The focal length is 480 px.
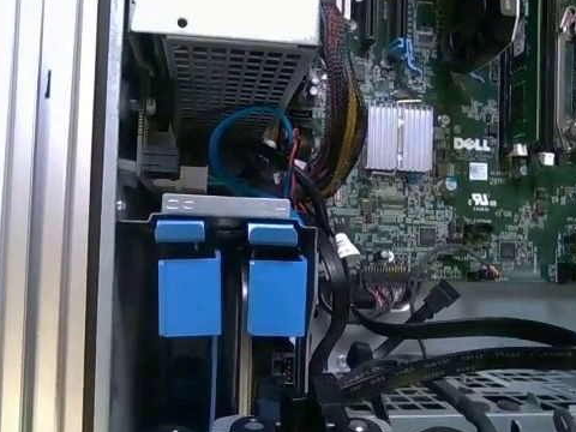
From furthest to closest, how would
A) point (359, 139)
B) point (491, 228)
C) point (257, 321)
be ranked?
point (491, 228) → point (359, 139) → point (257, 321)

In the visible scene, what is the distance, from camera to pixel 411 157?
0.313 metres

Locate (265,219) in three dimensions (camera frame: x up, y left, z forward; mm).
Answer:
(-1, 8, 165)

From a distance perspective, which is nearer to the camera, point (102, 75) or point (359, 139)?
point (102, 75)

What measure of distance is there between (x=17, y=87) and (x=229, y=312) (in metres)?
0.236

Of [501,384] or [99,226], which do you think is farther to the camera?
[501,384]

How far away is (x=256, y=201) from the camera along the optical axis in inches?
6.46

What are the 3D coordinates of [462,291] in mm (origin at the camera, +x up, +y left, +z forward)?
(-52, -121, 334)

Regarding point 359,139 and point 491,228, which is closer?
point 359,139

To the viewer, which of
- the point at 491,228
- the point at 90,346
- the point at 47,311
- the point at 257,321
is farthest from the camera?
the point at 491,228

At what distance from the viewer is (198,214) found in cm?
16.0

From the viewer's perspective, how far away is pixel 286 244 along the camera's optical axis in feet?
0.528

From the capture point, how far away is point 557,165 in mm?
320

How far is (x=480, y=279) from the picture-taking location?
0.315 meters

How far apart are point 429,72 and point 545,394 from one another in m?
0.210

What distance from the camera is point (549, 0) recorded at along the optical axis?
1.121ft

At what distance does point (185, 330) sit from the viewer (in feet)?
0.509

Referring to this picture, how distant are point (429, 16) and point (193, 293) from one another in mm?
265

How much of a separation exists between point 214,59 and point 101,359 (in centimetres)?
10.9

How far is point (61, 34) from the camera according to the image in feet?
1.018

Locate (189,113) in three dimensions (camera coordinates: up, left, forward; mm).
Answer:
(49, 48, 229)

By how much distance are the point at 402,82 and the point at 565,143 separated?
0.123 meters

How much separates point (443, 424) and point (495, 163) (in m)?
0.182
